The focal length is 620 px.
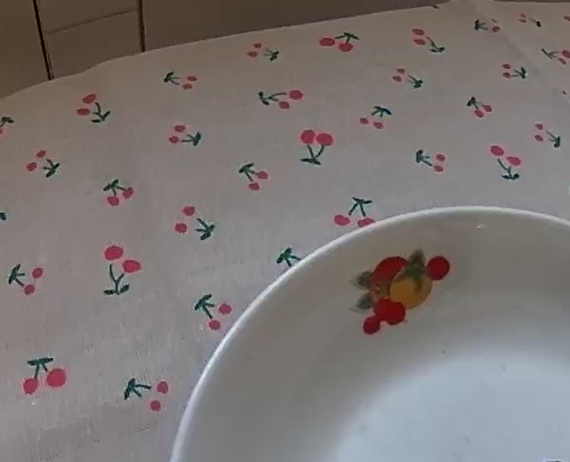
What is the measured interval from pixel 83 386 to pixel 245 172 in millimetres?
92

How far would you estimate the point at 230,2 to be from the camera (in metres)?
0.53

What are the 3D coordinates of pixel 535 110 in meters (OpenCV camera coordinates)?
(0.107, -0.056, 0.251)

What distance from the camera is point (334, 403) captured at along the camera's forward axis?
155 mm

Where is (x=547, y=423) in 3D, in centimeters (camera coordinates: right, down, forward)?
(7.4, 5.4, 15.8)

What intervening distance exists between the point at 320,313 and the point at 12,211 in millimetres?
117

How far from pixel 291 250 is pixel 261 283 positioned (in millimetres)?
16

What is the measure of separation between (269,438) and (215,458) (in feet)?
0.06

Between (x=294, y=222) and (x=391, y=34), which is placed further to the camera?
(x=391, y=34)

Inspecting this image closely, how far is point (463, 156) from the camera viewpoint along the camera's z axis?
0.23m

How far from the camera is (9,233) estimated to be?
7.67 inches

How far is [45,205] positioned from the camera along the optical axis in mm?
202

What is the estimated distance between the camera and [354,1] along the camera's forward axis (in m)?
0.58

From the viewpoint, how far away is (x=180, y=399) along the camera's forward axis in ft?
0.54

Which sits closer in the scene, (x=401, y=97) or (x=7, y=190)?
(x=7, y=190)

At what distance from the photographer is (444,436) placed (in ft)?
0.51

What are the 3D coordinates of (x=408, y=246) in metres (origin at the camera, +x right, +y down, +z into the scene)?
(0.033, 0.004, 0.164)

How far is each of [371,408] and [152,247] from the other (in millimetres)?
85

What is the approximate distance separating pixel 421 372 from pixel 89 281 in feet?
0.34

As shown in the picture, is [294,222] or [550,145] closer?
[294,222]

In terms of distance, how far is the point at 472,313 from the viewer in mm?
169

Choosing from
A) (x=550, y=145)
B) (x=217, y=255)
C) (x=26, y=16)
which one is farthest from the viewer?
(x=26, y=16)

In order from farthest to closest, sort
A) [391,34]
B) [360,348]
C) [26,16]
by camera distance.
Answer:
[26,16], [391,34], [360,348]
